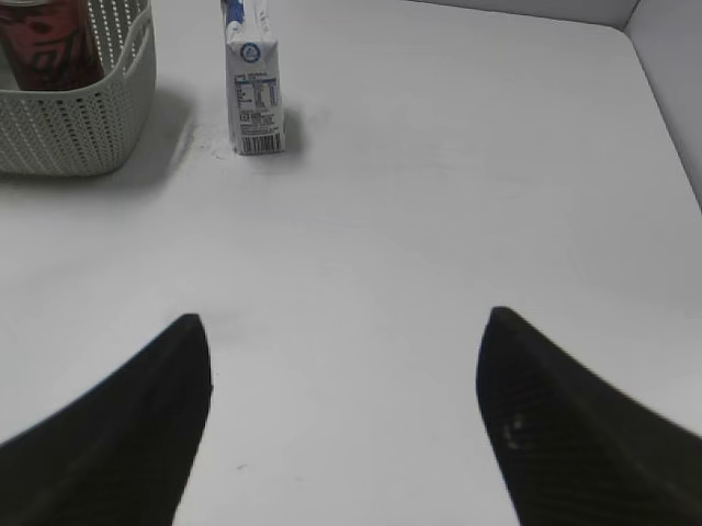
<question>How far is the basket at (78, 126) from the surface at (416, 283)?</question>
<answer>around 255 millimetres</answer>
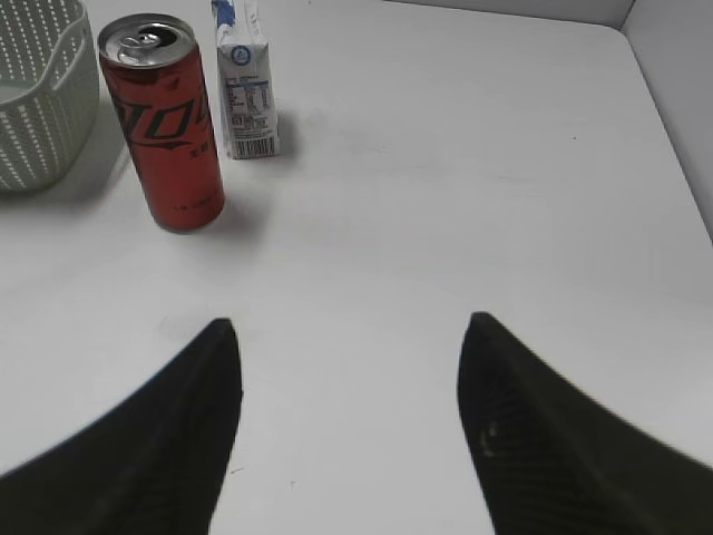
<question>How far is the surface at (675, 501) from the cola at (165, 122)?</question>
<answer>around 318 millimetres</answer>
